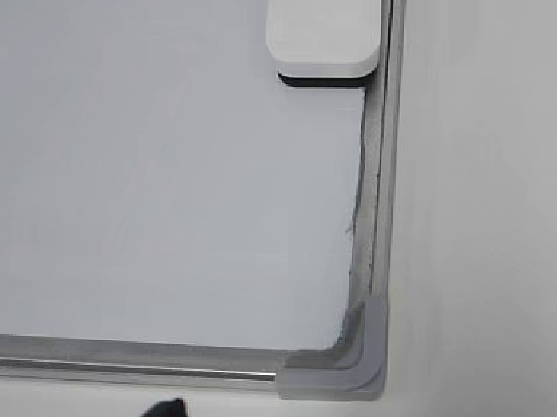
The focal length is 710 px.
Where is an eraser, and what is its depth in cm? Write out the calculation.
Location: (327, 25)
Opposite edges: (265, 28), (380, 28)
Size in the image = 380 − 265 = 115 px
Real size ≈ 6.1 cm
Distance = focal length × real size / size in the image = 710 × 6.1 / 115 = 37.7 cm
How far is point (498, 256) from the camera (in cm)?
35.0
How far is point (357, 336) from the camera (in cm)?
31.8
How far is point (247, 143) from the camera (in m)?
0.372
